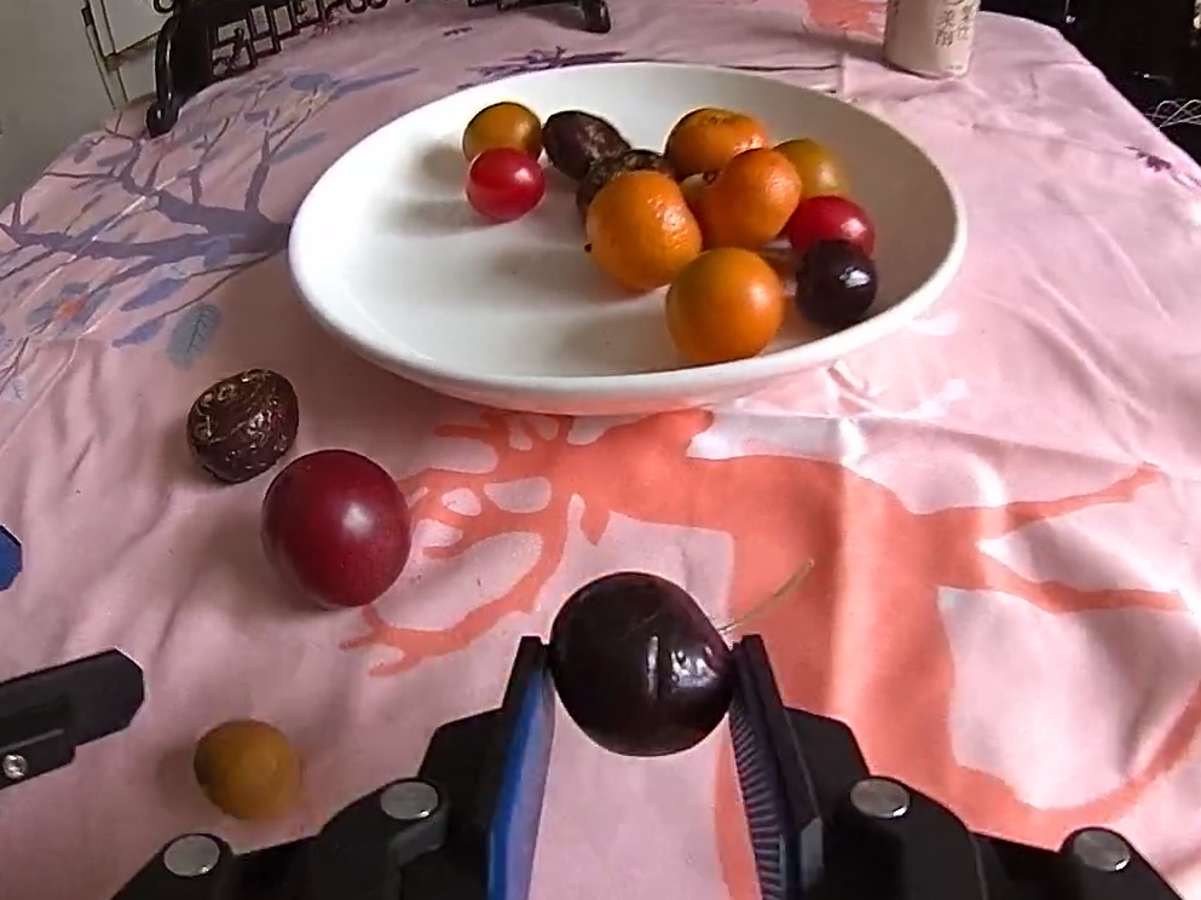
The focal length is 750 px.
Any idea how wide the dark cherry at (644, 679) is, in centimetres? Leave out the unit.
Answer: 2.7
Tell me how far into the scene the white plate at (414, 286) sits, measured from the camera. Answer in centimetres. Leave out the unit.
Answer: 26.5
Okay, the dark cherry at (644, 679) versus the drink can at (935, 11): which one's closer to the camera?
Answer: dark cherry
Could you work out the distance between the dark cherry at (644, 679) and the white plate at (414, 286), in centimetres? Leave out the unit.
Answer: 20.6
